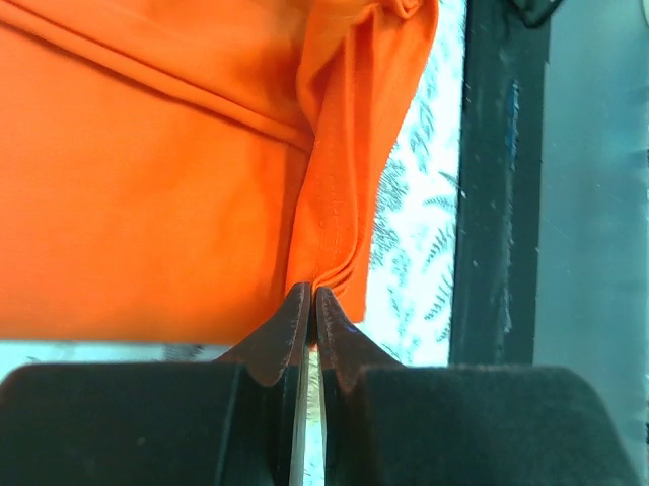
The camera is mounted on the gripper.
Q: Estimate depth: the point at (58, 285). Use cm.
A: 12.6cm
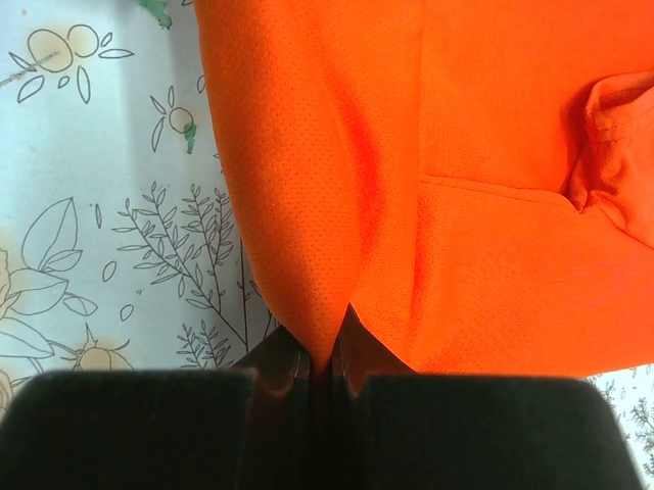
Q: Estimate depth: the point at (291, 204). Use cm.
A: 9.9cm
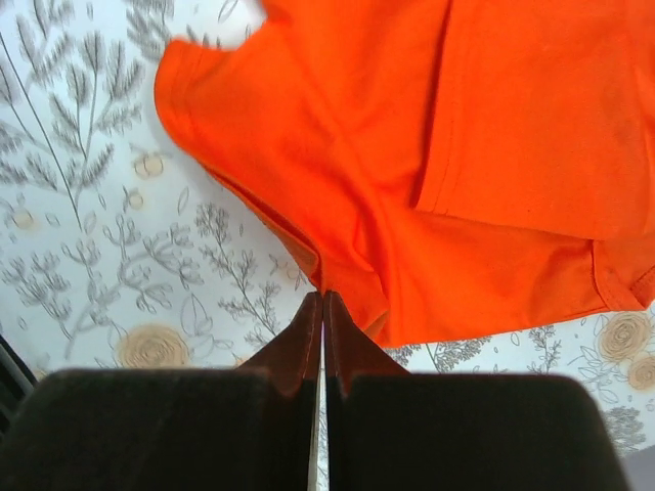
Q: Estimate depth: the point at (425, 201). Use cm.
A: 20.7cm
